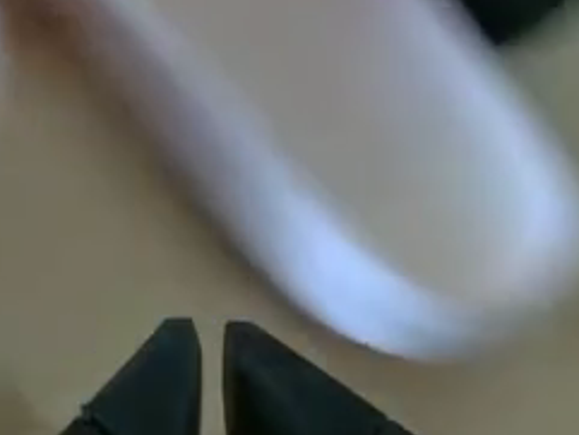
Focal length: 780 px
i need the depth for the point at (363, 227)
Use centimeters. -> Around 18.1 cm.
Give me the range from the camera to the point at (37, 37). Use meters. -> Looks like 0.174 m.
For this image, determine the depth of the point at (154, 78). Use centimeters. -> Its depth is about 17.2 cm.
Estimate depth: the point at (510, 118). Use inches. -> It's about 8.7 in away.
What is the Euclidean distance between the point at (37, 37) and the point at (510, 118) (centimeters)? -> About 12.5 cm.
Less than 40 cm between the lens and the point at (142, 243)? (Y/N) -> Y
